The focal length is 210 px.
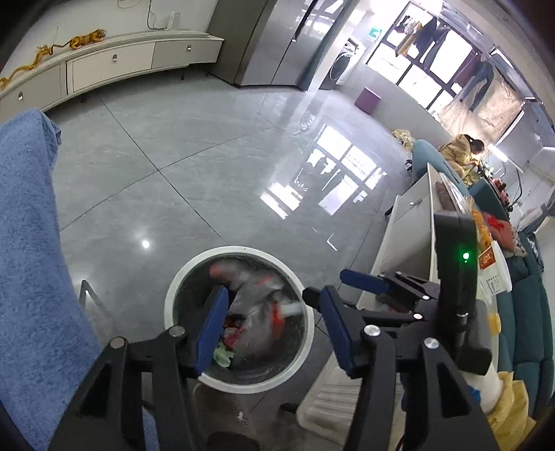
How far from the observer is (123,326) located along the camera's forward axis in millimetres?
423

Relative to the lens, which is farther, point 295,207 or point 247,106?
point 247,106

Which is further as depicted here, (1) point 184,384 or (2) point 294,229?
(2) point 294,229

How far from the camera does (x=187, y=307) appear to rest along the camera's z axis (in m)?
0.36

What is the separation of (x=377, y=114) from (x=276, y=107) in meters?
2.35

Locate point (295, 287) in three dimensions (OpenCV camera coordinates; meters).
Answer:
(0.039, 0.099, 0.384)

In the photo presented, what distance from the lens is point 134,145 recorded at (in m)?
0.74

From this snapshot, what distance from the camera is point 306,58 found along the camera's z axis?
1.57 meters

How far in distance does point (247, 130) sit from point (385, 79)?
295.1 centimetres

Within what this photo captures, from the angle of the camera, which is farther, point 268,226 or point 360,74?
point 360,74

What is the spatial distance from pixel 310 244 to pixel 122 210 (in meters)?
0.70

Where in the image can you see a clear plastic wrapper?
(256, 312)

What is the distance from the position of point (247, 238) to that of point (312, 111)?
1.54m

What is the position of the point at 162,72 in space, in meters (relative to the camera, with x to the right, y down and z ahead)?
(-0.932, -1.341, 1.199)

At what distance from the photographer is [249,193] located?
83.5cm

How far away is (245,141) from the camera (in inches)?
40.30

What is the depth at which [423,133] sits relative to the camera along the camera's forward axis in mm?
2498

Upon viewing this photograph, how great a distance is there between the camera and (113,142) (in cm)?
70.2
